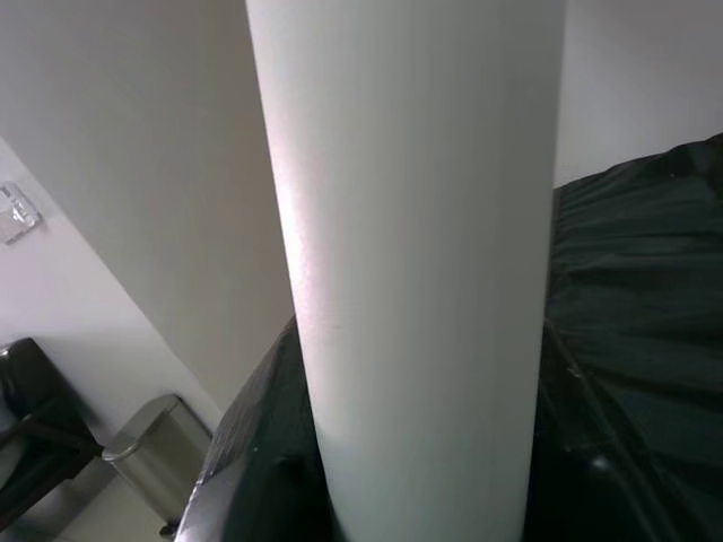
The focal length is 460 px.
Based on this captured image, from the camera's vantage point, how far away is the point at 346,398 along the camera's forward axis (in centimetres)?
5.6

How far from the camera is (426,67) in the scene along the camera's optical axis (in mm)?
51

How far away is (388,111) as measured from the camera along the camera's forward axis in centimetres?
5.3

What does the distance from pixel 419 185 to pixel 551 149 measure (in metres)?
0.017

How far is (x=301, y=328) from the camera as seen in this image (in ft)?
0.198

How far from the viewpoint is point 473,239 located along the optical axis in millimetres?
57

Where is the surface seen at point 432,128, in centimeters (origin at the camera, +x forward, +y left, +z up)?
(5.3, -0.7, 1.6)

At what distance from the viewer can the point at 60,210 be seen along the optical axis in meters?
0.983

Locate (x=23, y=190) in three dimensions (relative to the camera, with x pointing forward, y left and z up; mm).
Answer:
(981, 728, 166)

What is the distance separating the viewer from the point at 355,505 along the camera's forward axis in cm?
5.9

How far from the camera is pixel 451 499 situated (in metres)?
0.056

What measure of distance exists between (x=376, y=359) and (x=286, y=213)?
0.072 feet

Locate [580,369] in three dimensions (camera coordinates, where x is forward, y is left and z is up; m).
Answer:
(0.068, -0.031, -0.015)

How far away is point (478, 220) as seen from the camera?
0.057 meters
